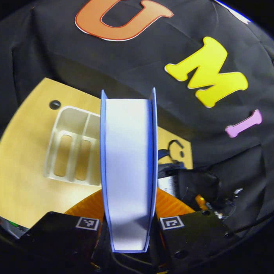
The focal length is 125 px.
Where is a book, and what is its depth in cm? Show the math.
Position in the image: (128, 167)
Opposite edges: (100, 171), (157, 170)
Apparent size = sqrt((157 - 100)^2 + (171 - 170)^2) = 57 px
Real size: about 4.3 cm
Depth = focal length * real size / apparent size = 125 * 4.3 / 57 = 9.4 cm
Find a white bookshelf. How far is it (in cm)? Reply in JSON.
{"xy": [73, 148], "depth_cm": 45.1}
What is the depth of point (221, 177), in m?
0.838
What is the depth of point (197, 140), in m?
0.845
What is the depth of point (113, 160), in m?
0.092
